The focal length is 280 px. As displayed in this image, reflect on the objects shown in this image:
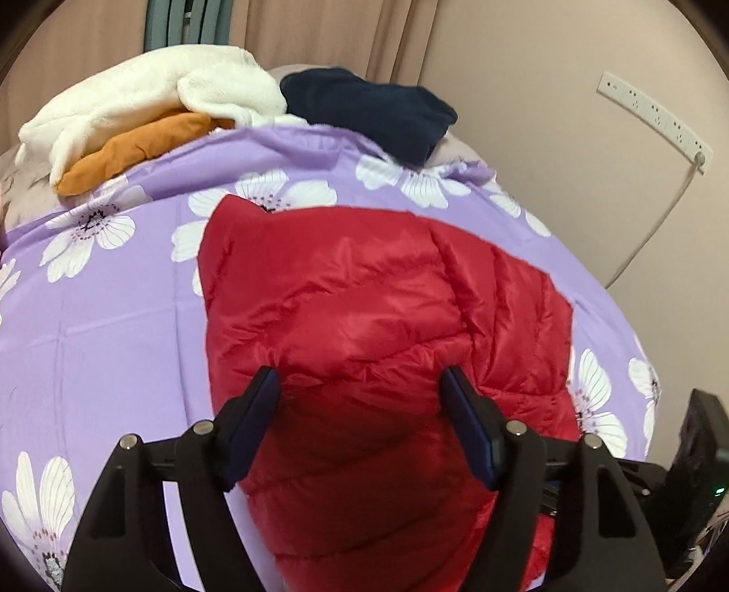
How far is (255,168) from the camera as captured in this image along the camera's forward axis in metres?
0.395

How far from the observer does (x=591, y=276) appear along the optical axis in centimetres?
40.8

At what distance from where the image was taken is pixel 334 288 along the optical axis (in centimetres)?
11.4

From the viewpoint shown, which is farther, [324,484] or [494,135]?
[494,135]

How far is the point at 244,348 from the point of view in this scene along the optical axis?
0.369 feet

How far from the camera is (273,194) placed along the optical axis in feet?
1.269

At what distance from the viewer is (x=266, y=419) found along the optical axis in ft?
0.296

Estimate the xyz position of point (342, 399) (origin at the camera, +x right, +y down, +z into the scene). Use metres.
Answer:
(-0.008, 0.038, 0.100)

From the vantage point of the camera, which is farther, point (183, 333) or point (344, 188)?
point (344, 188)

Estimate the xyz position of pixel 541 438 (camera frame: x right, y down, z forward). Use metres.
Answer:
(0.052, 0.042, 0.063)

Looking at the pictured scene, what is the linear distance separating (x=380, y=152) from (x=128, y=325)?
45.4cm

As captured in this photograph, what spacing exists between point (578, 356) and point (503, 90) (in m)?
1.035

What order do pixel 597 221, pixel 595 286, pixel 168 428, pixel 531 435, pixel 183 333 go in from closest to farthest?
pixel 531 435 < pixel 168 428 < pixel 183 333 < pixel 595 286 < pixel 597 221

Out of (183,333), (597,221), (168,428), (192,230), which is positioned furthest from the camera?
(597,221)

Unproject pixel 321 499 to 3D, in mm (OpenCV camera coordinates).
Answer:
(-17, 81, 91)

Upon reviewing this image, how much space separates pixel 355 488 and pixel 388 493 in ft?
0.043

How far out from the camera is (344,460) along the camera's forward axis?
0.317 feet

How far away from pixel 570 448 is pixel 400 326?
7.7 centimetres

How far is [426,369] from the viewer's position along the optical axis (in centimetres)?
10.5

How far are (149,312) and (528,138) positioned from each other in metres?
1.136

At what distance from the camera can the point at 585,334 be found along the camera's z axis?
12.22 inches

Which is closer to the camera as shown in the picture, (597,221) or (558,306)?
(558,306)

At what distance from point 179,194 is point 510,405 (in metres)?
0.480
